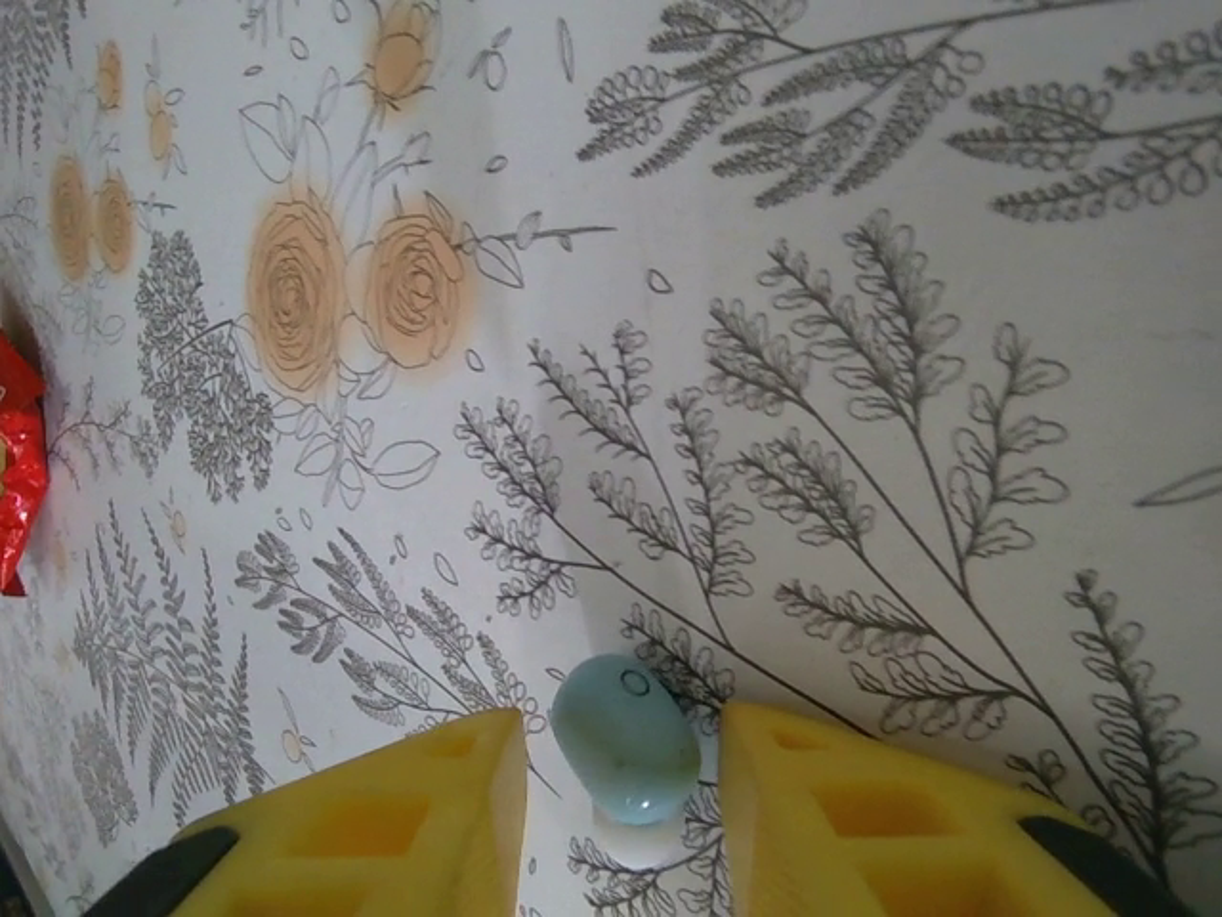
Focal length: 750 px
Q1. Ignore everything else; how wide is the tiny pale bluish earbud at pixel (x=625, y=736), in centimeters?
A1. roughly 1.6 cm

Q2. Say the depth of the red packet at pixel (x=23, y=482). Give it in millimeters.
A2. roughly 278 mm

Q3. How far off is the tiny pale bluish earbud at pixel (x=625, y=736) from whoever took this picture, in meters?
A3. roughly 0.093 m

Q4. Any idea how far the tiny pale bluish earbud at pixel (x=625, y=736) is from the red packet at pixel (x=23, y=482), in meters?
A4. roughly 0.292 m

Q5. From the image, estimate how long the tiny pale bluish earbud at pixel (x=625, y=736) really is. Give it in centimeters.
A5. roughly 2.3 cm

